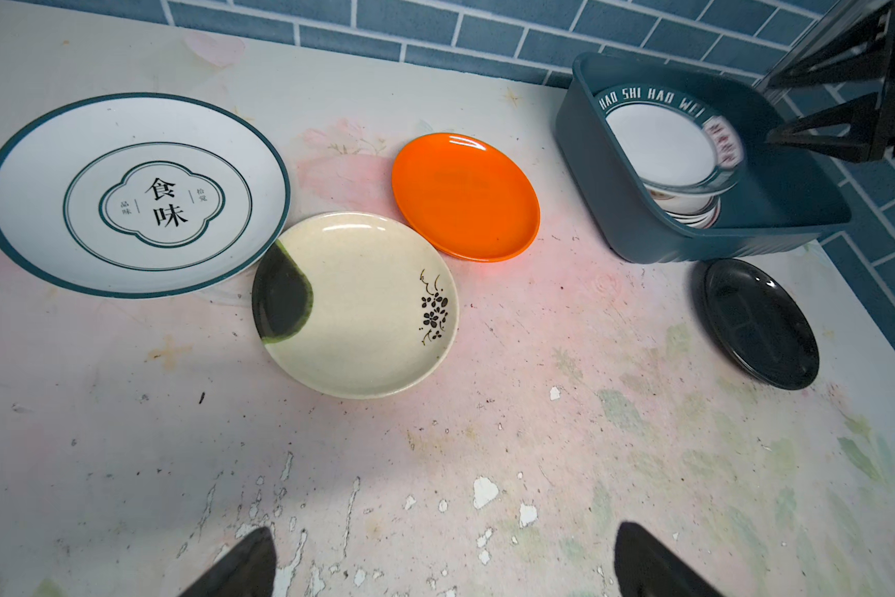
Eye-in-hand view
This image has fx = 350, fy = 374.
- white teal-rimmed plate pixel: (136,193)
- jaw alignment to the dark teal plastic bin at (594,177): 16.8 centimeters right, 6.5 centimeters up.
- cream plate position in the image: (355,304)
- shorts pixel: Not found.
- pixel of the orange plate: (465,195)
